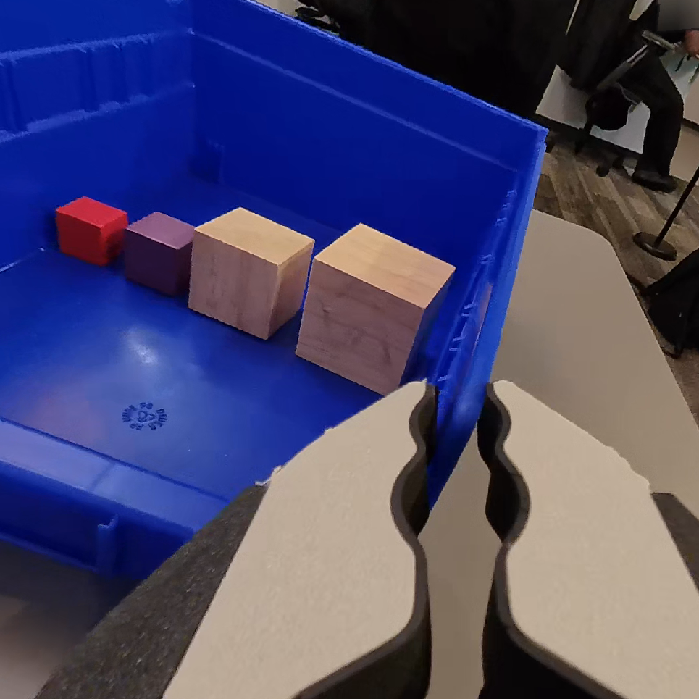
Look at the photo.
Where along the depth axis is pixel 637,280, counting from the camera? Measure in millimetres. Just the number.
2489
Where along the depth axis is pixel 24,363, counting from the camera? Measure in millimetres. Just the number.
242
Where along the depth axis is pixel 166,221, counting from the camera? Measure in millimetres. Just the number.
295
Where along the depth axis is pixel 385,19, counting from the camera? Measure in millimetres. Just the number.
1153
